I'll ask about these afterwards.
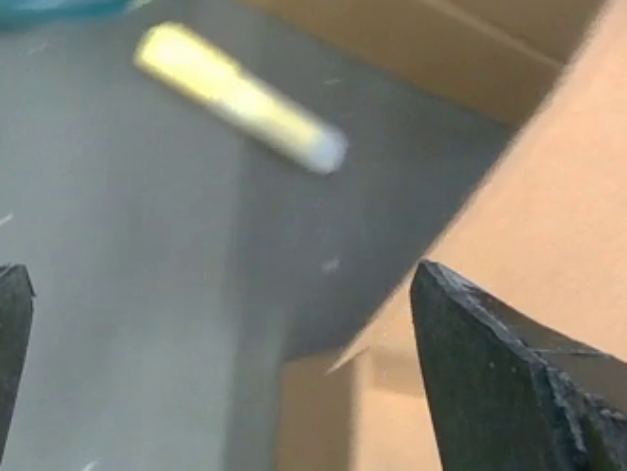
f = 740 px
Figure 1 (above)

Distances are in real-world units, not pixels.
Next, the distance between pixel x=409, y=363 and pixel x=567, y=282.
77 millimeters

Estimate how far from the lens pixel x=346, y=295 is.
394 millimeters

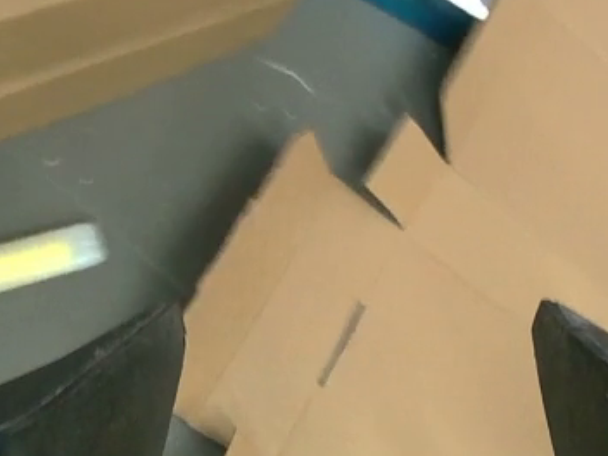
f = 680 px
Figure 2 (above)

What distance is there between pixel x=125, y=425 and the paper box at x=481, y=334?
404 millimeters

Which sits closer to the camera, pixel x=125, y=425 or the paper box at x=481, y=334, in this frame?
Pixel x=125, y=425

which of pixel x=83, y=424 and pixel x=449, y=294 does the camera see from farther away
Pixel x=449, y=294

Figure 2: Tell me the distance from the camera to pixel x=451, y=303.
477 millimeters

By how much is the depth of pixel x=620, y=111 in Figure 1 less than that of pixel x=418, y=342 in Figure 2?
203 millimeters

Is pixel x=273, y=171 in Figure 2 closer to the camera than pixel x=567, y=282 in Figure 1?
No

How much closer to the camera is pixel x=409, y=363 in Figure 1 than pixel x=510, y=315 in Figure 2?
149 millimeters

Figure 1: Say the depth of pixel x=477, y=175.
477 millimeters

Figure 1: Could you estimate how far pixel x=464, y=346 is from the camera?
122 millimeters

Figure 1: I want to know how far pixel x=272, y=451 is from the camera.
347 millimeters

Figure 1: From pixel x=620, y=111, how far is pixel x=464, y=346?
168 millimeters

